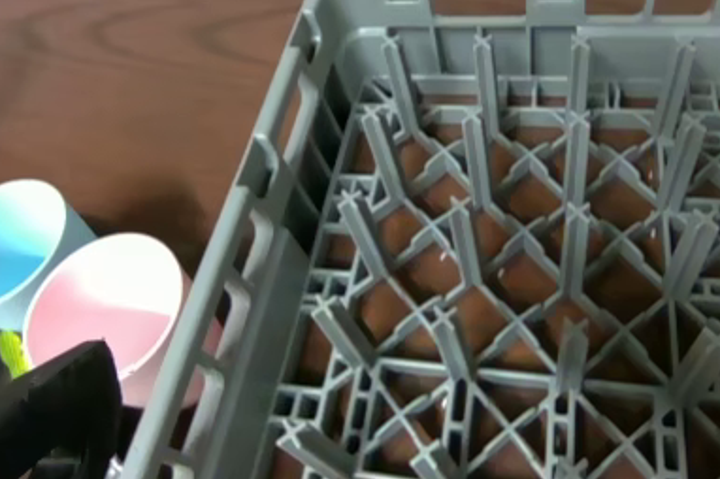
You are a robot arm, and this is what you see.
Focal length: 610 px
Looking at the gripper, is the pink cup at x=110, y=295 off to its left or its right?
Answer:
left
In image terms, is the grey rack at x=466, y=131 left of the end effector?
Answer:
no
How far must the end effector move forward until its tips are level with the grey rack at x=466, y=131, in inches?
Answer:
8.7 in
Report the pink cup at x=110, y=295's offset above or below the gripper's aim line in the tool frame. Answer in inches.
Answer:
down 4.2 in
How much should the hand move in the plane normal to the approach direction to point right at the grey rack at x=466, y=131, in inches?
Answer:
right 0.7 in, down 1.7 in
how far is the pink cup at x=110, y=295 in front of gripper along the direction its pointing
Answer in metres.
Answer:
0.166 m
